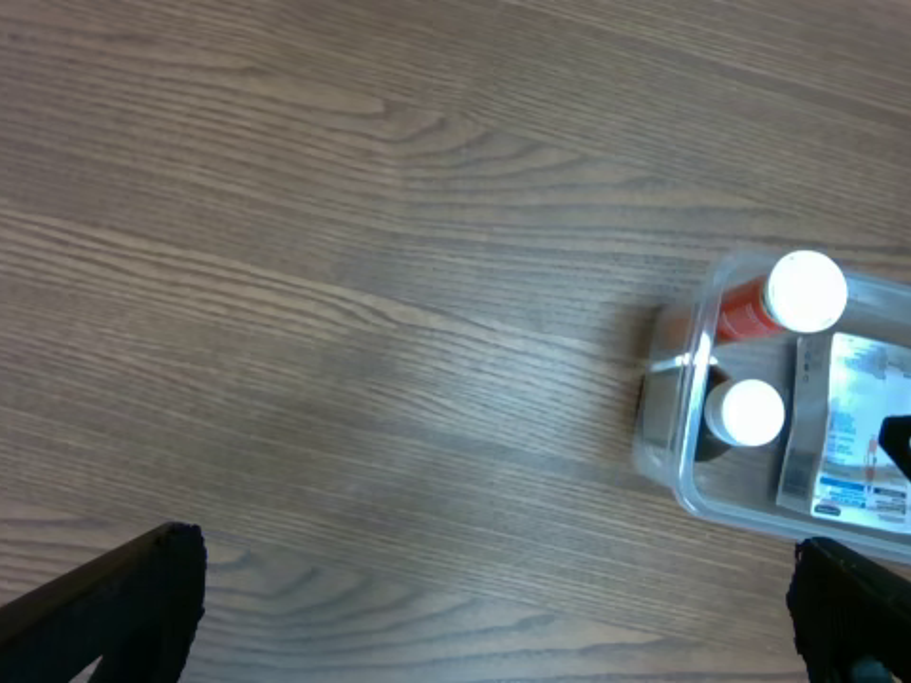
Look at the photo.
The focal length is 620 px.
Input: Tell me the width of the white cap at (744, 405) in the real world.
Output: Probably around 3.4 cm.
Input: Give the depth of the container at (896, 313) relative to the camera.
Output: Maybe 33.2 cm.
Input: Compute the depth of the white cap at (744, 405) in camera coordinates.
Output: Around 27.3 cm.
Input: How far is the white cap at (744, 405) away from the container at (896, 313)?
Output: My estimate is 13.0 cm.
